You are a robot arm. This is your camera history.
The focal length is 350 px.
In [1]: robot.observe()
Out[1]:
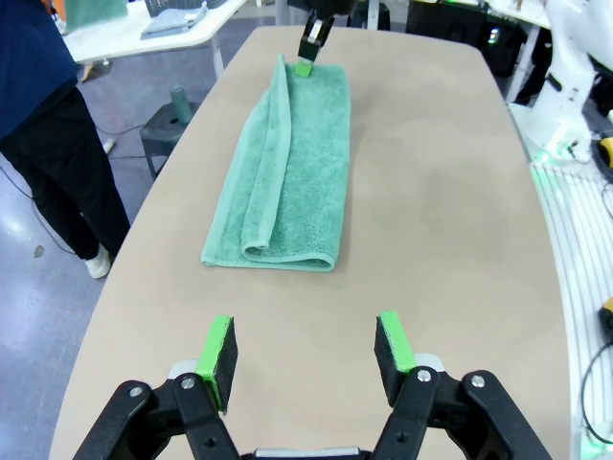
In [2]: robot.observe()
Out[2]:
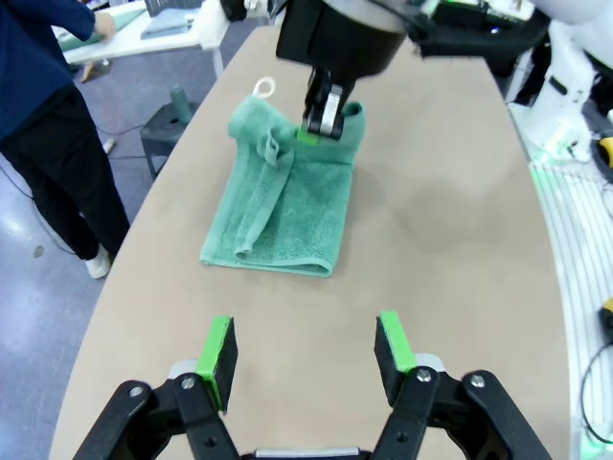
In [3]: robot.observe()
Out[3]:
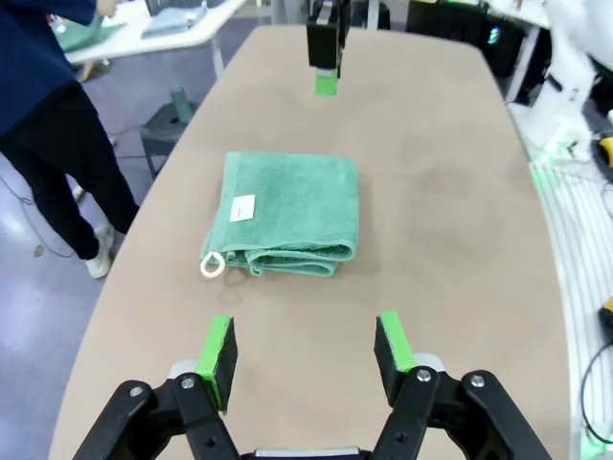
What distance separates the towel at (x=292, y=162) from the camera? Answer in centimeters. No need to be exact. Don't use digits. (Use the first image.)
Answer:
Fifty centimetres.
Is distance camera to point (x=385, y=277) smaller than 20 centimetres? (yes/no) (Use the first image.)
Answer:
No.
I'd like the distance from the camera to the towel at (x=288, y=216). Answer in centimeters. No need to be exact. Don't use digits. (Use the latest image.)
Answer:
Forty-one centimetres.
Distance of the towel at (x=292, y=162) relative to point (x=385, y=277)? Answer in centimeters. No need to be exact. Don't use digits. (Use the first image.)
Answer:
Twenty-two centimetres.
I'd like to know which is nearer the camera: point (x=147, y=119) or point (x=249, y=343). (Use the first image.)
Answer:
Point (x=249, y=343).
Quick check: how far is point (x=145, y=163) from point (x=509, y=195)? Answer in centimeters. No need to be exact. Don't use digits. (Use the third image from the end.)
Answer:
One hundred eighty-seven centimetres.
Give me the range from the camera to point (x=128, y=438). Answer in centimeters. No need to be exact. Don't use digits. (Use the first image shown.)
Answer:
Seven centimetres.
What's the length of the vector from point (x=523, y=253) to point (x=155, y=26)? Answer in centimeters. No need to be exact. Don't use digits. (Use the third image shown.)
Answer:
One hundred fifteen centimetres.
